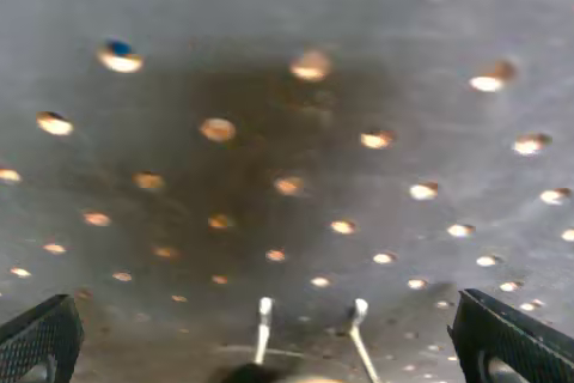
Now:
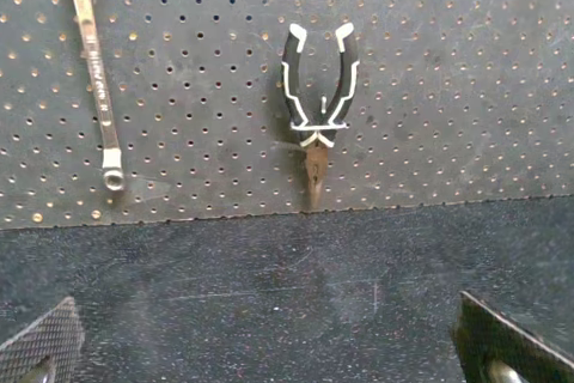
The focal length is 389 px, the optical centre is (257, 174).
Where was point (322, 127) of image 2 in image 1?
out of view
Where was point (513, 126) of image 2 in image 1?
out of view
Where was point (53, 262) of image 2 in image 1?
out of view
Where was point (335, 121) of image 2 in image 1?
out of view
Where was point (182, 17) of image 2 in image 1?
out of view
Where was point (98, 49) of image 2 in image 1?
out of view
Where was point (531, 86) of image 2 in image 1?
out of view
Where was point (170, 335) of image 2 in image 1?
out of view
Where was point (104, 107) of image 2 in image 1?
out of view
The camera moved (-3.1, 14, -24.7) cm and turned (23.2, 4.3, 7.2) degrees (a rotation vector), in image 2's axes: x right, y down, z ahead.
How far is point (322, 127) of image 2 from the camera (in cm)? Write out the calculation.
Match in image 1: out of view, so can't triangulate
Estimated depth ~ 32.1 cm
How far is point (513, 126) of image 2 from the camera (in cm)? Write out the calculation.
Match in image 1: out of view, so can't triangulate
Estimated depth ~ 38.1 cm
